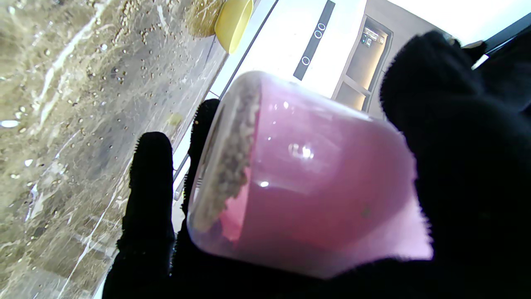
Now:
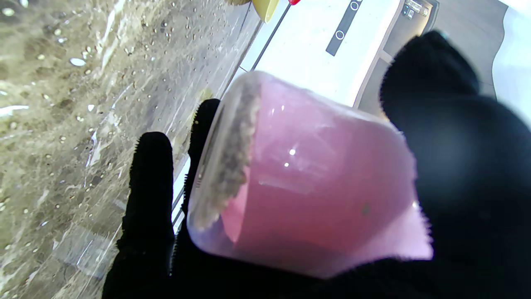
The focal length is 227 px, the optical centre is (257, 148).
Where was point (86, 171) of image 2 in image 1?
[25, 225]
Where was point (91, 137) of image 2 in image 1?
[30, 190]
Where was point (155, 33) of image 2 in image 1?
[104, 80]
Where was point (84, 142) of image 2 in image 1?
[22, 197]
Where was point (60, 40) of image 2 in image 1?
out of view
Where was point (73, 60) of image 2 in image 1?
[3, 122]
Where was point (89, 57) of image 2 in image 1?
[24, 116]
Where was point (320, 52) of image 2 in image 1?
[288, 77]
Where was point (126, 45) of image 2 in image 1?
[70, 97]
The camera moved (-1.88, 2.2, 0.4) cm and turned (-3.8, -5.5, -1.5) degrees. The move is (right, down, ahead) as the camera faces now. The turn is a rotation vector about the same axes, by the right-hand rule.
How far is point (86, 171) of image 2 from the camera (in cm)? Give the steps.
Same point in image 1: (25, 225)
Lens distortion: too large to triangulate
Depth ≈ 17.2 cm
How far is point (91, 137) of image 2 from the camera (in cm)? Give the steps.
Same point in image 1: (30, 190)
Lens distortion: small
Without the rotation = (30, 190) rotated by (3.8, 5.5, 1.5) degrees = (71, 167)
Disparity in y = 167 − 137 = 30 px
Pixels from centre = 167 − 148 = 19 px
Depth = (focal length × move down − pixels from centre × move ahead) ÷ disparity = (227 × 2.2 − 19 × 0.4) ÷ 30 = (499.4 − 7.6) ÷ 30 = 491.8 ÷ 30 = 16.4 cm
